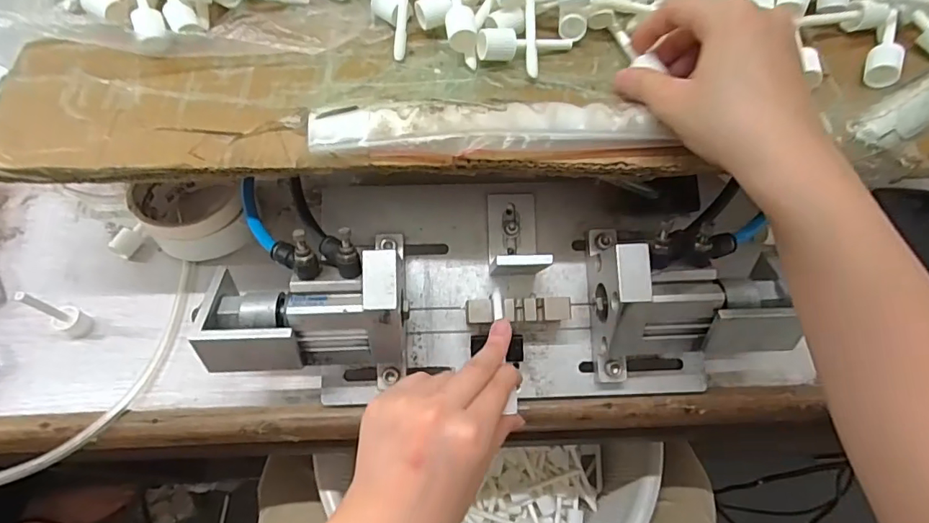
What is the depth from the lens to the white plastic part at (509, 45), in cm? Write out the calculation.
Edge pixels: (476, 44), (572, 44)
Actual span across the view: about 6.1 cm
Apparent span = 572 - 476 = 96 px
Focal length: about 500 px
Distance = focal length * actual span / apparent span = 500 * 6.1 / 96 = 31.8 cm
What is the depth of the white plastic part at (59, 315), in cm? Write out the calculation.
Edge pixels: (15, 292), (91, 331)
Actual span across the view: about 6.2 cm
Apparent span = sqrt((91 - 15)^2 + (331 - 292)^2) = 85 px
Distance = focal length * actual span / apparent span = 500 * 6.2 / 85 = 36.5 cm
